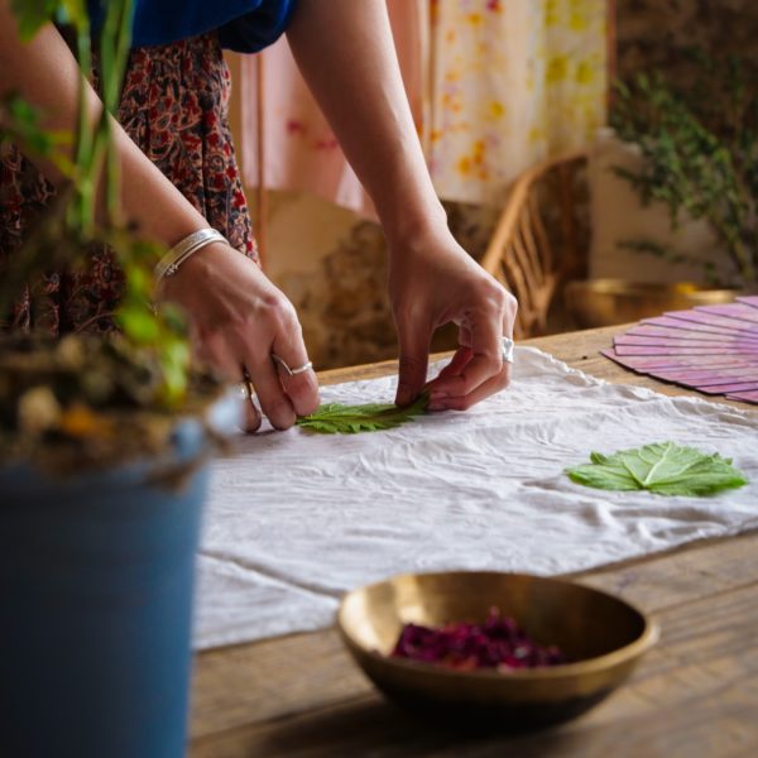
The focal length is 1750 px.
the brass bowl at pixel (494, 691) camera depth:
90.5cm
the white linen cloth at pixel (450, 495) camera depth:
132.4cm
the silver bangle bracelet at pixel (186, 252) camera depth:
143.2cm
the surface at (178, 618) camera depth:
86.7cm
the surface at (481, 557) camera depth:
118.8cm
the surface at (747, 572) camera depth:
116.4cm
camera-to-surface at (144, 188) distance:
144.6cm
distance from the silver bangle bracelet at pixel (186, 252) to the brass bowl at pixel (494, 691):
62.8cm
